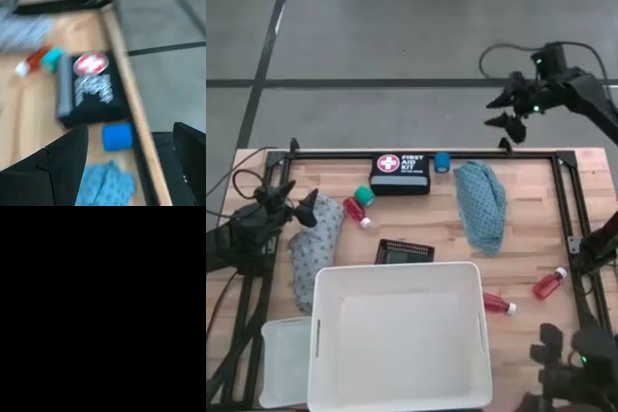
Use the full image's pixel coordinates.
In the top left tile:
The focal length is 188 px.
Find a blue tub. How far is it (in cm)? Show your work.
Location: (117, 137)
Opposite edges: (103, 138), (132, 135)
Size in the image = √((132 - 103)² + (138 - 135)²) = 29 px
Physical size ≈ 5.4 cm
Depth = focal length × physical size / size in the image = 188 × 5.4 / 29 = 35.0 cm
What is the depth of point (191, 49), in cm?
178.4
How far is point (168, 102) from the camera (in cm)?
145.7
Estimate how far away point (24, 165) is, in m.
0.062
